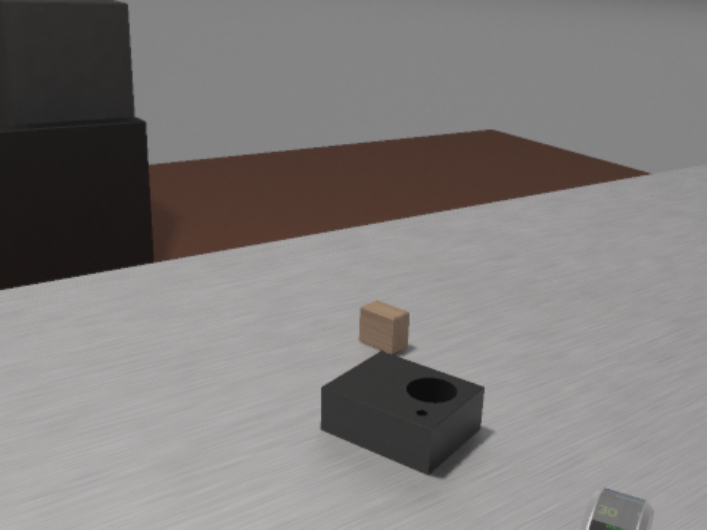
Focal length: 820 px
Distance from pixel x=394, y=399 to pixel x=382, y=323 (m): 0.170
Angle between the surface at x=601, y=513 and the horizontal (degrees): 13
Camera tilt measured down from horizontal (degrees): 21
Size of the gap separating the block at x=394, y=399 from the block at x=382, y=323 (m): 0.073
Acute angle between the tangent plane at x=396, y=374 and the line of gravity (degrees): 90
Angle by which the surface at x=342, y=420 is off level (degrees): 90
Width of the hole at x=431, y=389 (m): 0.043
